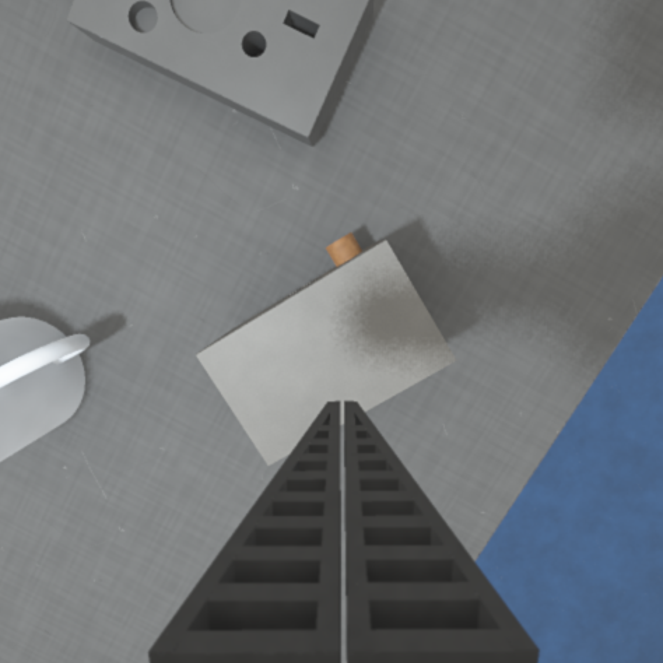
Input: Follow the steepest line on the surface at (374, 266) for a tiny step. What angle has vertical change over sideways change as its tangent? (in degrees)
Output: 0°
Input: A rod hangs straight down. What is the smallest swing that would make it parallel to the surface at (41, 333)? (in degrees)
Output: 0°
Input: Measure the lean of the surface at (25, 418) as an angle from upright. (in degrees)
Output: 0°
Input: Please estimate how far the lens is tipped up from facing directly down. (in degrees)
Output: 12°
